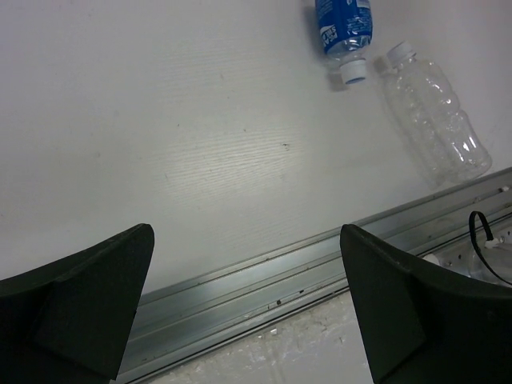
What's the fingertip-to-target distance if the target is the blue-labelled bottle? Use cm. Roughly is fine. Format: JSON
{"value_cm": 32}
